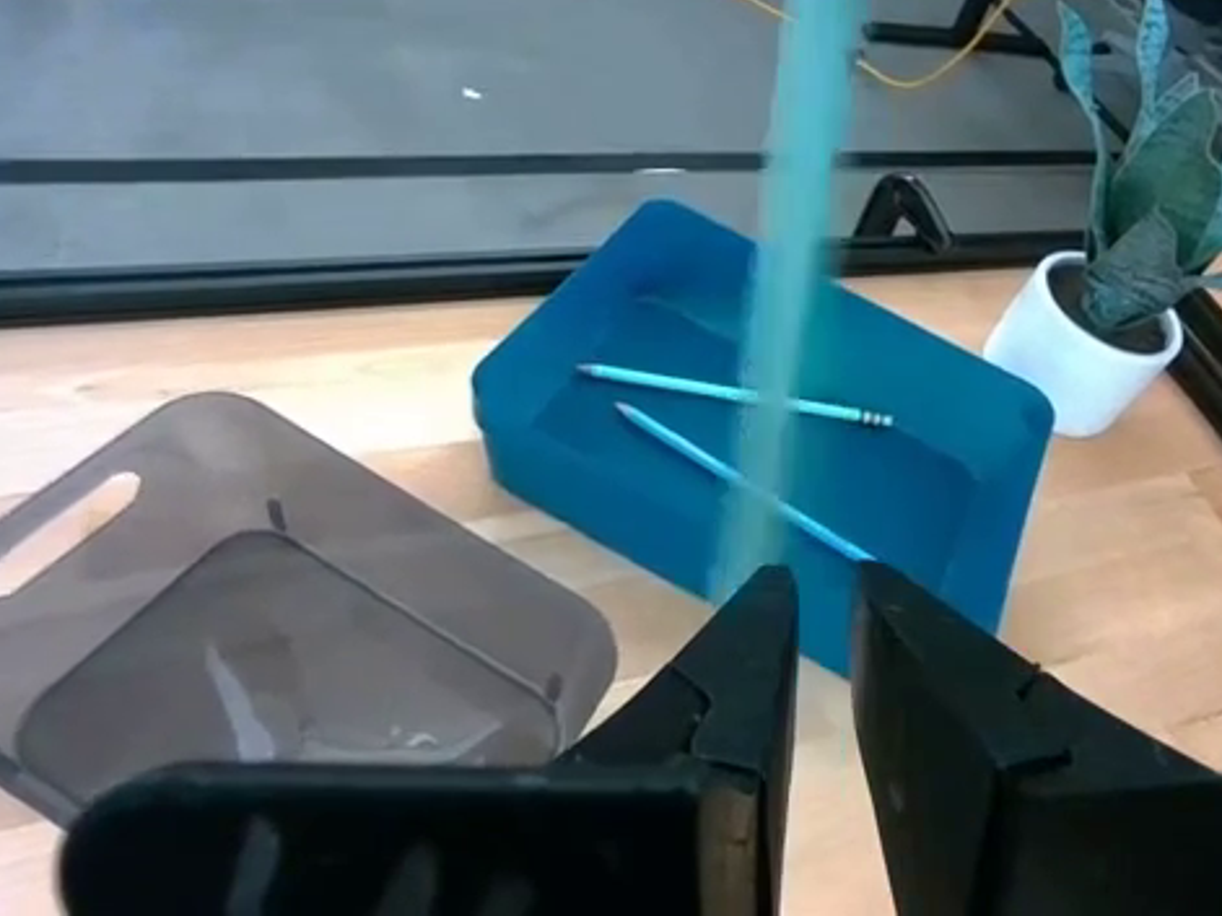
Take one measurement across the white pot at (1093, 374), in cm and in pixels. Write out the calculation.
Actual size: about 9.8 cm
Edge pixels: (1025, 283), (1137, 395)
Size in pixels = sqrt((1137 - 1025)^2 + (395 - 283)^2) = 158 px
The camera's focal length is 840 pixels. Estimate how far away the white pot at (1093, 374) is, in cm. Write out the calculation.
Depth = focal length * actual size / size in pixels = 840 * 9.8 / 158 = 52.1 cm
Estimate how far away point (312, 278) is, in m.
0.45
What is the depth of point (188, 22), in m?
2.06
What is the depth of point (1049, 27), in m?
3.11
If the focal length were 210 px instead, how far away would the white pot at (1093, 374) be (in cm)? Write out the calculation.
Depth = focal length * actual size / size in pixels = 210 * 9.8 / 158 = 13.0 cm
